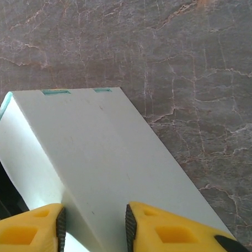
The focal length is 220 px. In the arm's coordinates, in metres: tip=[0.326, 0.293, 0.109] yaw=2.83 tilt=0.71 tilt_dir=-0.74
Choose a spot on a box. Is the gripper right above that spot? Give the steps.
Box: pixel (99, 143)
Where the gripper would land: (96, 211)
Error right in the image ≈ -0.016 m
Error up in the image ≈ 0.023 m
Image right, in the arm's axes = (cos(yaw), sin(yaw)) = (cos(2.83), sin(2.83)) = (-0.952, 0.307)
Image up, in the arm's axes = (-sin(yaw), cos(yaw)) = (-0.307, -0.952)
Move = error right × image right + error up × image up = -0.016 × (-0.952, 0.307) + 0.023 × (-0.307, -0.952) = (0.008, -0.027) m
Target = tip + move = (0.326, 0.293) + (0.008, -0.027) = (0.334, 0.266) m
Length of the move = √(0.008² + (-0.027)²) = 0.028 m
Lined up (within 0.02 m)? 0.028 ≥ 0.02, so no
